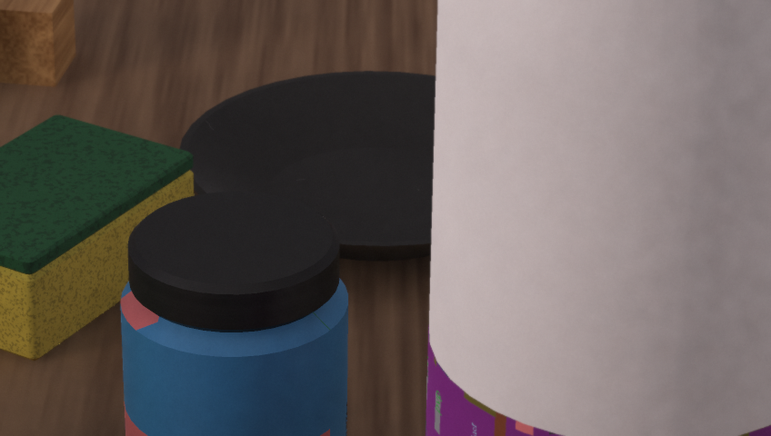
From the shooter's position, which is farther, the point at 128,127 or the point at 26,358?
the point at 128,127

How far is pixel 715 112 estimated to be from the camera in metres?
0.48

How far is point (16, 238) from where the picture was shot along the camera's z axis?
0.83m

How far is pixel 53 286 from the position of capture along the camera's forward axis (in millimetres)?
830

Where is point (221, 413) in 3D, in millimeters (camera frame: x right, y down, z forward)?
(-45, 54, 689)

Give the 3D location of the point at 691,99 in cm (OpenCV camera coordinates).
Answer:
(5.8, -2.2, 47.4)

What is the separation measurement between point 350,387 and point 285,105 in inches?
7.25

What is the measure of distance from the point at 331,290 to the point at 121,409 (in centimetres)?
14.1

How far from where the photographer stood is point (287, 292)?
680 mm

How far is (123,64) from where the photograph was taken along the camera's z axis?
1049 mm

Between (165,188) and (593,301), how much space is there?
1.311ft

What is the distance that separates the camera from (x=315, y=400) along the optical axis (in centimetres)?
69.9

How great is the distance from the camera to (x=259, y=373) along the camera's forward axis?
0.68 m

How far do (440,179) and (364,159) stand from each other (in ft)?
1.46

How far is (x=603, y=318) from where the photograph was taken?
498 mm

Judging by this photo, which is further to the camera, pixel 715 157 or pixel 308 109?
pixel 308 109

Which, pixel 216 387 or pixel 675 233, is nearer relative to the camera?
pixel 675 233
